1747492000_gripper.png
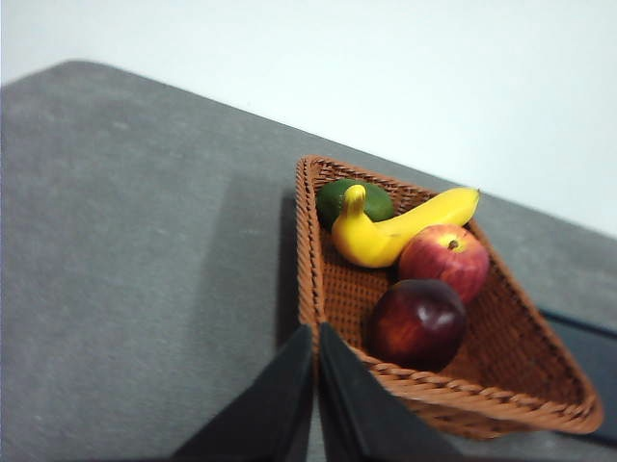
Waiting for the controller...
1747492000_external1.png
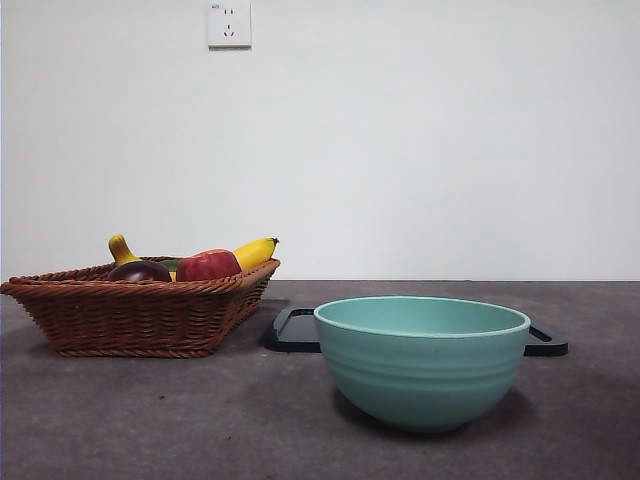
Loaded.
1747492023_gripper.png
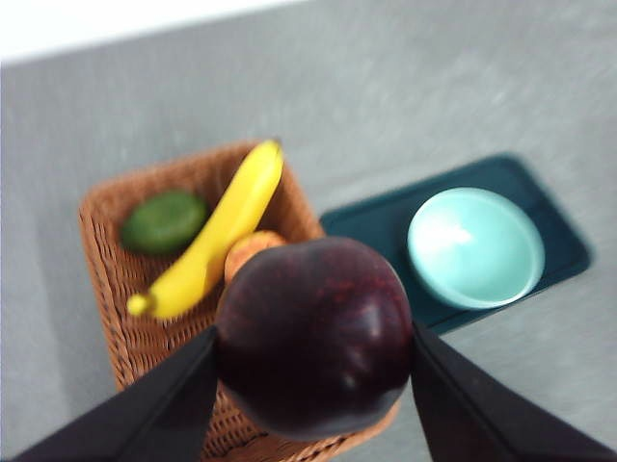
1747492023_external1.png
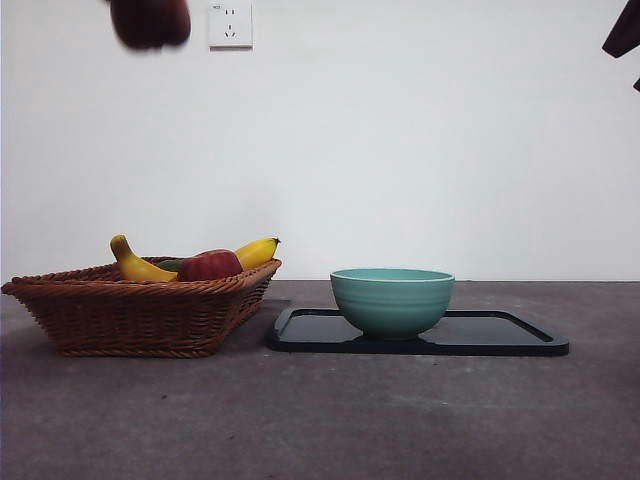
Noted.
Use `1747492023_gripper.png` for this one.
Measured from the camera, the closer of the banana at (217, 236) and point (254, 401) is point (254, 401).
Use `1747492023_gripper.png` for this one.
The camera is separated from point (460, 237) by 46.8 centimeters.
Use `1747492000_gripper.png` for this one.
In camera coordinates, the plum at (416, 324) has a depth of 27.8 centimeters.
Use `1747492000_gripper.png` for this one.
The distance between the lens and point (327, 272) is 37.4 centimeters.
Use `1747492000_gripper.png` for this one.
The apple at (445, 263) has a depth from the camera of 34.0 centimeters.
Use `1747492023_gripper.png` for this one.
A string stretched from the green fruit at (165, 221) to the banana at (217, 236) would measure 4.8 centimeters.
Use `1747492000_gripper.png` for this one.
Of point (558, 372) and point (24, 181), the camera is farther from point (24, 181).
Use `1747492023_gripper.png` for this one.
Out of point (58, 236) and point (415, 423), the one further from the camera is point (58, 236).
